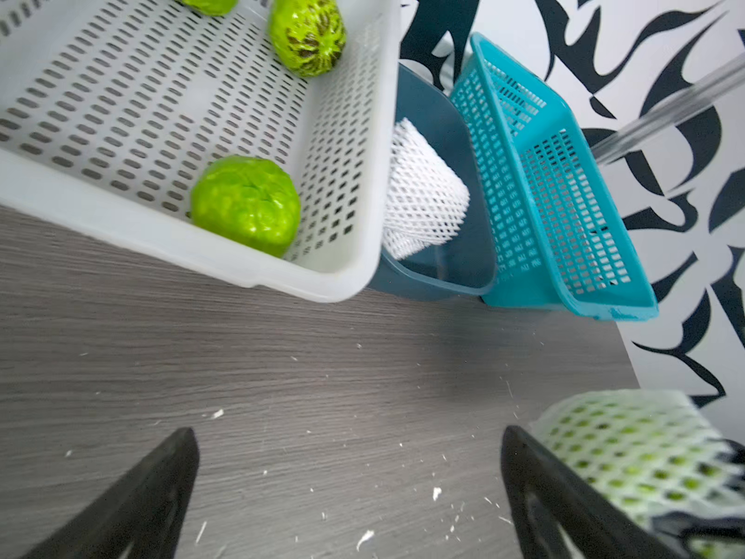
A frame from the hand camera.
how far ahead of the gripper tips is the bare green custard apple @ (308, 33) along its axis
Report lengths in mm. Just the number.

287

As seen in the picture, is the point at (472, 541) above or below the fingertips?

below

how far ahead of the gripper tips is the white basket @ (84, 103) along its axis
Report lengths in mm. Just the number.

183

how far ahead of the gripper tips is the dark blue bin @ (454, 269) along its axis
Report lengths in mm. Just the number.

247

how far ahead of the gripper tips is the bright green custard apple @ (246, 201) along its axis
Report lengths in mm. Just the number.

121

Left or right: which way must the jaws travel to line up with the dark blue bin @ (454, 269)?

right

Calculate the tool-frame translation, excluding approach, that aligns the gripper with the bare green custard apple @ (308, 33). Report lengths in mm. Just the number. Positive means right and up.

[-31, 140]

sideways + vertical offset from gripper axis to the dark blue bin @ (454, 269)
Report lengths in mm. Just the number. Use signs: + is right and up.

[124, -68]

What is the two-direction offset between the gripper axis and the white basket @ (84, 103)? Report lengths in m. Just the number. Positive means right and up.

[-0.181, 0.086]

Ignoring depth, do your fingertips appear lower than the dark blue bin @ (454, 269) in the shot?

yes

